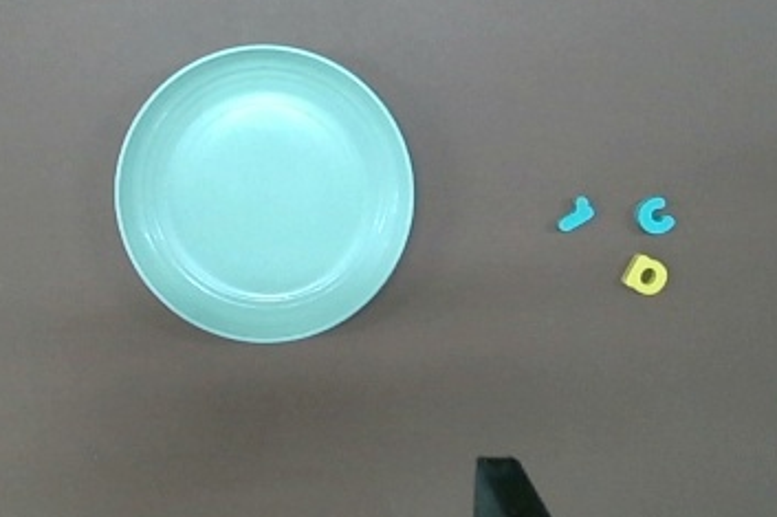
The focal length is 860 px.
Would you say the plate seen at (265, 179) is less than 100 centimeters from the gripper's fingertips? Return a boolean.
true
